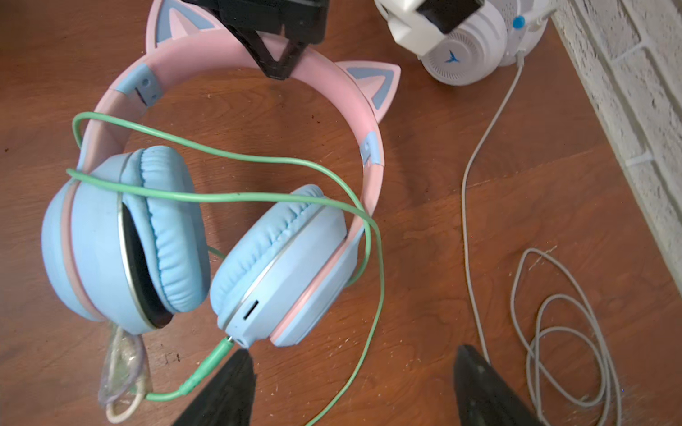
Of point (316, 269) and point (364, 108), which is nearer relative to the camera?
point (316, 269)

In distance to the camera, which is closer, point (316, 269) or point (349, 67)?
point (316, 269)

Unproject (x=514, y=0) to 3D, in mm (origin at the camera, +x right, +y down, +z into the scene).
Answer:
(208, -238, 338)

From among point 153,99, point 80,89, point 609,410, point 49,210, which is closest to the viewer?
point 49,210

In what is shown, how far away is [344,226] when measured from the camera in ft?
0.511

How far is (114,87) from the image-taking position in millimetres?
175

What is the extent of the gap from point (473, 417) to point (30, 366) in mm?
338

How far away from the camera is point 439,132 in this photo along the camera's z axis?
0.365 m

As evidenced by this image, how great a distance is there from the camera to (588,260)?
1.209ft

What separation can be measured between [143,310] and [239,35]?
0.507 feet

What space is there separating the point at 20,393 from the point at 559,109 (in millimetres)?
638

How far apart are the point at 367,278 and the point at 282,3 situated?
0.814ft

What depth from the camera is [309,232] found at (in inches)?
5.54

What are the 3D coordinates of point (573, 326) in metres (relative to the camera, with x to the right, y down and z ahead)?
(0.268, 0.121, 0.348)

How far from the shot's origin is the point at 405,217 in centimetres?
33.8

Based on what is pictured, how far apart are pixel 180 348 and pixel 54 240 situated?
17.9 centimetres

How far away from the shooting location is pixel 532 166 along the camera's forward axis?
380mm

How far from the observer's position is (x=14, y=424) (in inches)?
10.01

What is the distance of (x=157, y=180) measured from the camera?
142 millimetres

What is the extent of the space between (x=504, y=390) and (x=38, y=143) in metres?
0.401

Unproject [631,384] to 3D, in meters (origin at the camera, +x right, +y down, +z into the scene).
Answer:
(0.331, 0.182, 0.346)

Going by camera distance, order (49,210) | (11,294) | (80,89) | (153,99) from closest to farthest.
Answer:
1. (49,210)
2. (153,99)
3. (11,294)
4. (80,89)

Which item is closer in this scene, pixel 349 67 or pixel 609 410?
pixel 349 67
